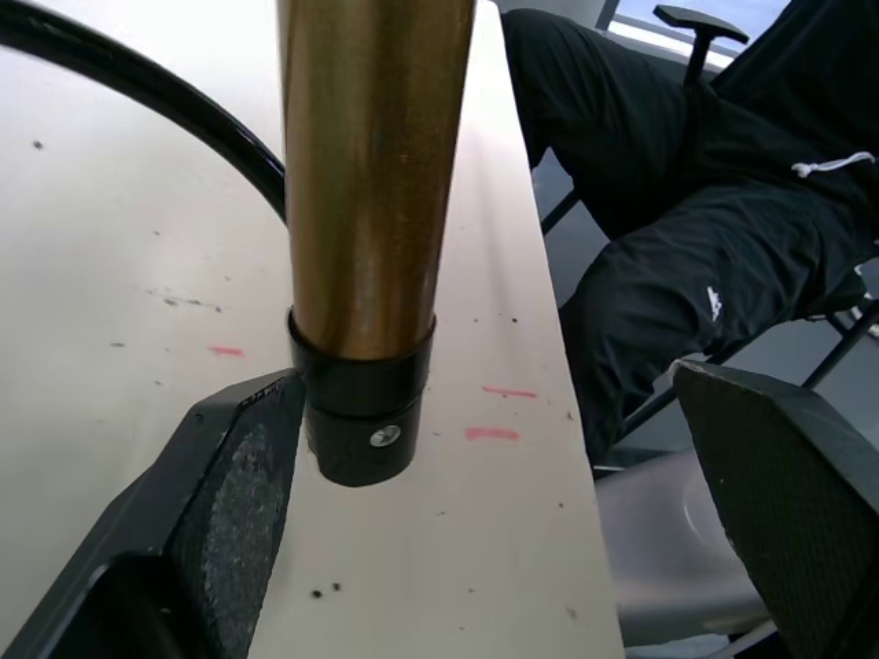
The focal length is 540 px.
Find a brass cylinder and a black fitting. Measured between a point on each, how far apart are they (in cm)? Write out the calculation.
Brass cylinder: at (374, 67), depth ≈ 7.2 cm
Black fitting: at (361, 404), depth ≈ 10.8 cm
Gap across the image ≈ 5.0 cm
Depth gap = 10.8 − 7.2 = 3.6 cm
Straight-line distance = √(gap across the image² + depth gap²) = √(5.0² + 3.6²) = 6.2 cm
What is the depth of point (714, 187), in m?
0.81
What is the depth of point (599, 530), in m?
0.17
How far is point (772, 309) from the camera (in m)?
0.74
